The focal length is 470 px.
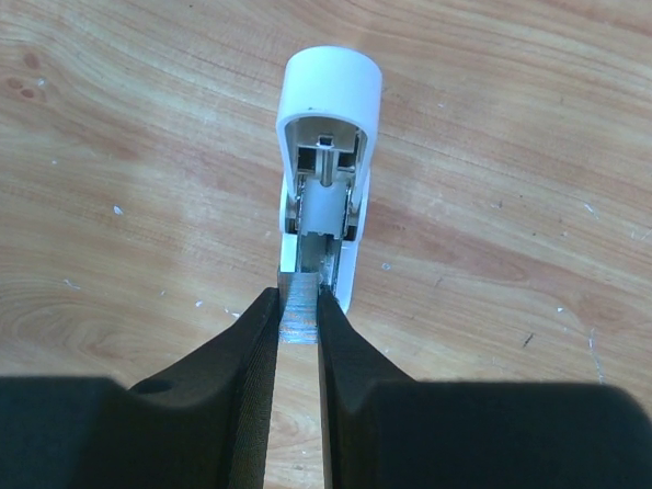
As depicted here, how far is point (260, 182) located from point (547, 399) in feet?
0.480

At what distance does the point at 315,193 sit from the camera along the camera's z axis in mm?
141

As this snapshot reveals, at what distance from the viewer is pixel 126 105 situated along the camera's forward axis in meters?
0.163

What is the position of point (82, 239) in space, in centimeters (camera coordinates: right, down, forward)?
(-9.5, -0.2, 18.2)

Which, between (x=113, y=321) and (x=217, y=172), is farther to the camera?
(x=113, y=321)

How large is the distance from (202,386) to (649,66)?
0.166 metres

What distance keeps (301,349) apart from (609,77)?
0.147 m

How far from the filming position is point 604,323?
184mm

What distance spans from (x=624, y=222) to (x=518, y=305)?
4.7 centimetres

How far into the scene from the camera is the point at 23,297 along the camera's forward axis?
0.192 m

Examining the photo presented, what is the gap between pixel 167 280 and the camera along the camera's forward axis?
0.186 meters

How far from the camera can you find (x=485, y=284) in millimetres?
180

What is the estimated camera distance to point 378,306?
18.6 centimetres

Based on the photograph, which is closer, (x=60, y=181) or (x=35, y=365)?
(x=60, y=181)

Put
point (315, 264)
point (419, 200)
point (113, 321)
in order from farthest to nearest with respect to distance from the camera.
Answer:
point (113, 321)
point (419, 200)
point (315, 264)

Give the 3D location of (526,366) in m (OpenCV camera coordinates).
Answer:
(0.081, 0.049, 0.192)

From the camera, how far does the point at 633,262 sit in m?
0.174

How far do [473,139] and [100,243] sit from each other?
5.71 inches

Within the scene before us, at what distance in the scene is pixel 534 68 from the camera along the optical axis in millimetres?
153

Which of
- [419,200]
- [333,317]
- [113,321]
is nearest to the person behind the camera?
[333,317]

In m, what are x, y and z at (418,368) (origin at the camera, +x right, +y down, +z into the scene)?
(0.038, 0.051, 0.195)

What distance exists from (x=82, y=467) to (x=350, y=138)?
93 mm

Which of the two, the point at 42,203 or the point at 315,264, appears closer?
the point at 315,264
